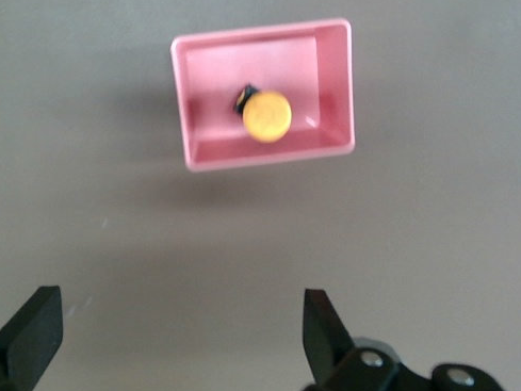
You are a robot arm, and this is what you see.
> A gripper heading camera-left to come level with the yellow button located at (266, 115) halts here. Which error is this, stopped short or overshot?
Overshot
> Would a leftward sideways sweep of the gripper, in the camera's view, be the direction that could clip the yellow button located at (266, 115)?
No
